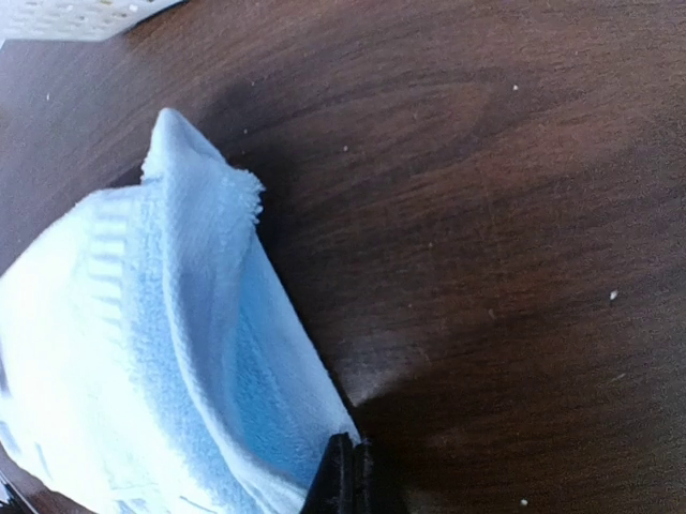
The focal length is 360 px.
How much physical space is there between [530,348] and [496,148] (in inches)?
1.89

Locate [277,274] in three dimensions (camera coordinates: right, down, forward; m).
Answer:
(-0.021, 0.006, 0.103)

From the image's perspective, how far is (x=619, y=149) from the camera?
2.62 inches

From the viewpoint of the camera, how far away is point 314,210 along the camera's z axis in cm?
9.8

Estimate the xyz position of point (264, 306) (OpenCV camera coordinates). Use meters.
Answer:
(-0.023, 0.014, 0.099)

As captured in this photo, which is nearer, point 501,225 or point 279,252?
point 501,225

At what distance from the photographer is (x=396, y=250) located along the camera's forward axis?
90 mm

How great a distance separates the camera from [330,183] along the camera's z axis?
9.6 centimetres

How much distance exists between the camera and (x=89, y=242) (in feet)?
0.31

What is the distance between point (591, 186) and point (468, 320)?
0.04m

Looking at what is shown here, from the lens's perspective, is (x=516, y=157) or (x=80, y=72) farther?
(x=80, y=72)

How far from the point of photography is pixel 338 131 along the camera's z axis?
0.312 feet

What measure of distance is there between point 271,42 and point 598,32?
0.323ft

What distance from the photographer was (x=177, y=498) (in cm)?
9.8

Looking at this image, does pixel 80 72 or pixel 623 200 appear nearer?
pixel 623 200

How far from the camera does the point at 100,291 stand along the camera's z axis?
0.301ft

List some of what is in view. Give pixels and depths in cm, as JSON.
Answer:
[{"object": "towel", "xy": [162, 354], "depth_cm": 8.3}]

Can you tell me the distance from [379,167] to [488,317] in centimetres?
4.6
